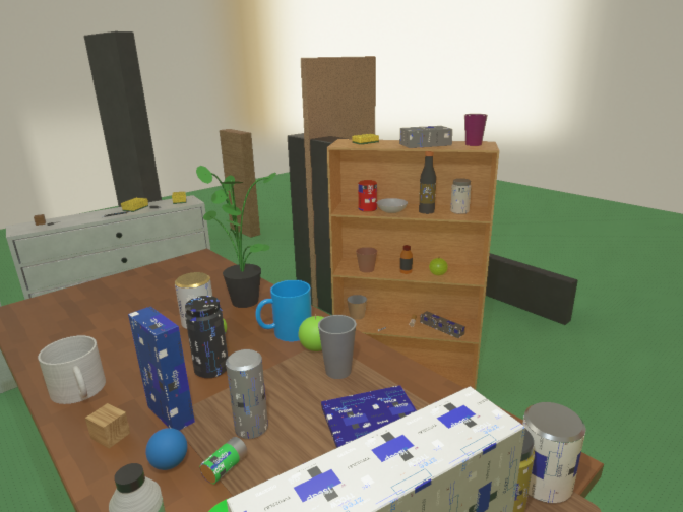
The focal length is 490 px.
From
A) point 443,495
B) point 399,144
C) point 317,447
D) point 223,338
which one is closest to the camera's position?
point 443,495

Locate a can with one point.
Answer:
(247,393)

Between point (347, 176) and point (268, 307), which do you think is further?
point (347, 176)

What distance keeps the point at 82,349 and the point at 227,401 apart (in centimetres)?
30.1

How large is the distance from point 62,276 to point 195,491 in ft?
6.133

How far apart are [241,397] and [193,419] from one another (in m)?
0.127

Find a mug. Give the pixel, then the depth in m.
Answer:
[72, 374], 0.838 m

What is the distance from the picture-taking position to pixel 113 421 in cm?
75.2

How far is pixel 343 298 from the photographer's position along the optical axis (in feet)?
7.157

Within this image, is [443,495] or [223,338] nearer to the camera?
[443,495]

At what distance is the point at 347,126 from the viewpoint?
8.385 feet

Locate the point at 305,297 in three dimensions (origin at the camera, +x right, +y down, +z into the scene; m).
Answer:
(-0.073, 0.084, 1.000)

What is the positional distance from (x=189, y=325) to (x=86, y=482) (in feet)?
0.909

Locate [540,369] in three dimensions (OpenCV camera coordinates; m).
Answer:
(0.893, 0.509, 2.187)

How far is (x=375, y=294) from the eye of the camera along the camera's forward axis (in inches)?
84.83

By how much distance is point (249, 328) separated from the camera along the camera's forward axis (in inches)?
42.31

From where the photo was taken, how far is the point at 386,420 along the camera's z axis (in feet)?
2.542

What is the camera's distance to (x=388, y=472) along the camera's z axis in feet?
1.085

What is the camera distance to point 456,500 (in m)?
0.350

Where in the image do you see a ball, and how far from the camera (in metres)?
(166, 449), 0.686 metres
